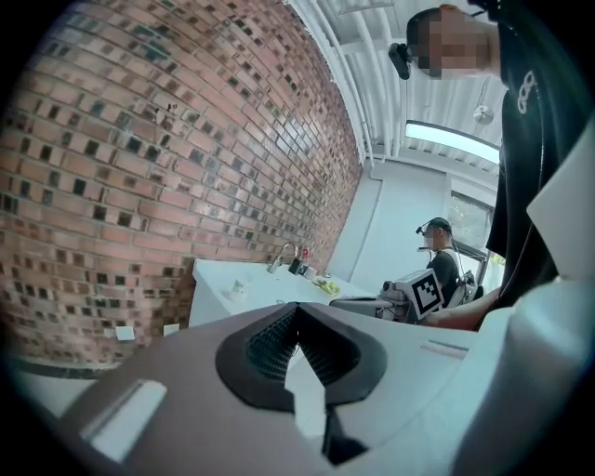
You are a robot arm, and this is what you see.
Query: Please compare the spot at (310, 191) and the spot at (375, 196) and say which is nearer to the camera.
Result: spot at (310, 191)
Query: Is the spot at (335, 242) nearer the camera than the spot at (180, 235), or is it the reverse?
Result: spot at (180, 235)
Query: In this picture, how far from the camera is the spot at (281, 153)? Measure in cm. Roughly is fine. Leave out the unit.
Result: 75
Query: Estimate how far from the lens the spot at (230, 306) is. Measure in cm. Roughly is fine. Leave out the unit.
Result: 45
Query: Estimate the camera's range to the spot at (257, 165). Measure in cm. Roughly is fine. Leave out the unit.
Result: 66
